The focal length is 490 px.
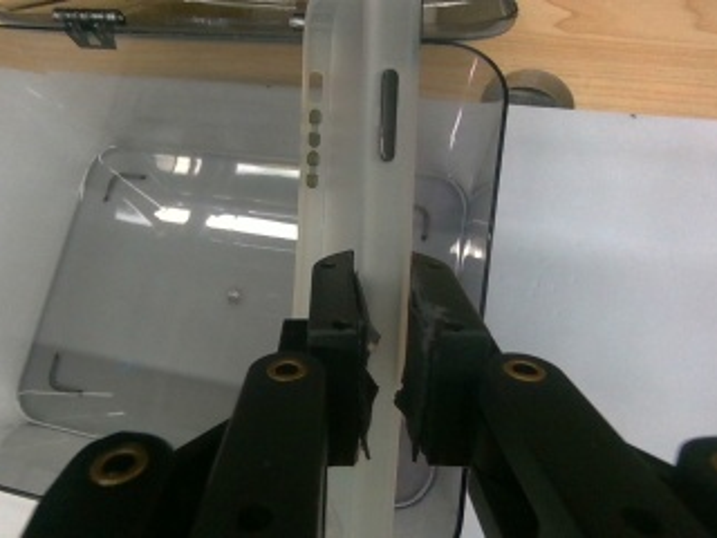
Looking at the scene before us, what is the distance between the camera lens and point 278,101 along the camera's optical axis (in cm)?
28.3

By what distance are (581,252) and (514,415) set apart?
7.95 inches

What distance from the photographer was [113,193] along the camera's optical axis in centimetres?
27.9

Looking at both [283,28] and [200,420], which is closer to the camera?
[283,28]

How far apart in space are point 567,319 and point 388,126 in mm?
185

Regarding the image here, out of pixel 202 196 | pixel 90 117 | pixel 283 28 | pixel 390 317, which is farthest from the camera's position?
pixel 90 117

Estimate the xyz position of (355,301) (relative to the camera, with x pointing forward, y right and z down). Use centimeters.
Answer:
(8.8, -0.1, 0.6)

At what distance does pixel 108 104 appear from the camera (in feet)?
0.970

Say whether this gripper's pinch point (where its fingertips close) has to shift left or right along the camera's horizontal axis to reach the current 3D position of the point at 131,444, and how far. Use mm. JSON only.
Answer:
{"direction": "left", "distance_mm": 30}

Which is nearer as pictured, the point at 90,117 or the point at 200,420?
the point at 200,420

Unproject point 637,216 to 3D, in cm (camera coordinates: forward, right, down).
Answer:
(24.6, 13.6, -2.6)

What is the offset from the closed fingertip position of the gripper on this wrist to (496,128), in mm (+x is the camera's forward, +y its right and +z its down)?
(48, 43, -52)

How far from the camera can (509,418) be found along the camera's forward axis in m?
0.065

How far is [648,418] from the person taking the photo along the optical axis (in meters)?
0.222

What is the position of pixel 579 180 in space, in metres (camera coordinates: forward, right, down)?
(0.253, 0.111, -0.045)

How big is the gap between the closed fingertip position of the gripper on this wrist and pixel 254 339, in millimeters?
149

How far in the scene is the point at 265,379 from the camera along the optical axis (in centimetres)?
7.0

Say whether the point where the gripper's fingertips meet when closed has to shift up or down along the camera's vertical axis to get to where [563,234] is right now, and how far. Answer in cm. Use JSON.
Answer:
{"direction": "up", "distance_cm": 2.3}

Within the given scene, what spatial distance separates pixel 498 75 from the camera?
0.527ft

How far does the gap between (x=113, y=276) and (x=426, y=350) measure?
0.239m

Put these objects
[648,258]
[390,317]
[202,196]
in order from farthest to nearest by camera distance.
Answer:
1. [202,196]
2. [648,258]
3. [390,317]

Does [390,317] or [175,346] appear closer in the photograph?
[390,317]

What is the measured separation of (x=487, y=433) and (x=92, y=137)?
0.304 m

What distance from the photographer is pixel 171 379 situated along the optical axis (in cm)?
24.7

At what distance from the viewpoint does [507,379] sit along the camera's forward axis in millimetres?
72

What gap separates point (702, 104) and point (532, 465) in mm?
300

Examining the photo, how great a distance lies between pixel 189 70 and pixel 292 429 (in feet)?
0.958
